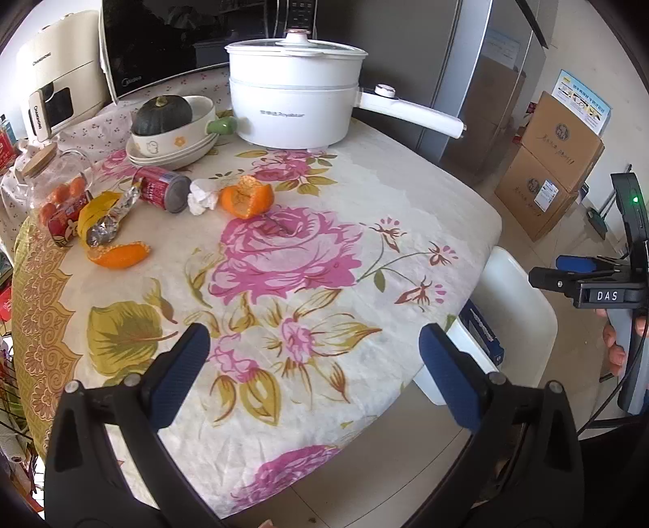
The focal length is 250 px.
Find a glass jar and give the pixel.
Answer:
[56, 183]

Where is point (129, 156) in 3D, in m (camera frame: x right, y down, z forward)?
(-0.292, -0.157, 0.293)

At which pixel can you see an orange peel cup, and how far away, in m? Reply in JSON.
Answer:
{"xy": [246, 196], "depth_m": 0.265}

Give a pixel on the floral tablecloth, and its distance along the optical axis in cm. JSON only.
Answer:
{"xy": [389, 195], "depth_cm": 34.2}

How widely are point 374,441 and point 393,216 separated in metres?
0.436

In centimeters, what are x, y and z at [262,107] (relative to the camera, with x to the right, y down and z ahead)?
(-7.5, -21.6, 31.2)

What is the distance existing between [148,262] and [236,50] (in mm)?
308

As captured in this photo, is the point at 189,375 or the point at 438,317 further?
the point at 438,317

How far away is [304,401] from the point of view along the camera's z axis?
18.0 cm

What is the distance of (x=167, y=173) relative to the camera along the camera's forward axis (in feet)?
0.866

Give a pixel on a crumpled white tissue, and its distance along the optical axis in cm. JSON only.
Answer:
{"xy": [201, 196], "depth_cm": 26.2}

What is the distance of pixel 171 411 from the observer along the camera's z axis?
0.211ft

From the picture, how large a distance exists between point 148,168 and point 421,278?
1.222 feet

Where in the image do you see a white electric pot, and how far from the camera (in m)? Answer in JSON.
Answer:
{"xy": [296, 93], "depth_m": 0.292}

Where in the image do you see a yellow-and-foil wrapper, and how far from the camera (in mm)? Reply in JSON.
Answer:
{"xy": [106, 219], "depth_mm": 238}

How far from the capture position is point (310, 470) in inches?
6.39

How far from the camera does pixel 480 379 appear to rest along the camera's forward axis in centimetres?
6.2

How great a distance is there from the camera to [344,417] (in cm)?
17.3

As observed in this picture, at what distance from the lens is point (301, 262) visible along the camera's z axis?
0.852ft

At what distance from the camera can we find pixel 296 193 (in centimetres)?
32.5

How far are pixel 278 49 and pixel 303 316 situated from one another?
31.8cm

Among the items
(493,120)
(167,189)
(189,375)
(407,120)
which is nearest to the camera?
(189,375)

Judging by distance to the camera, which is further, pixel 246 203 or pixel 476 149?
pixel 476 149
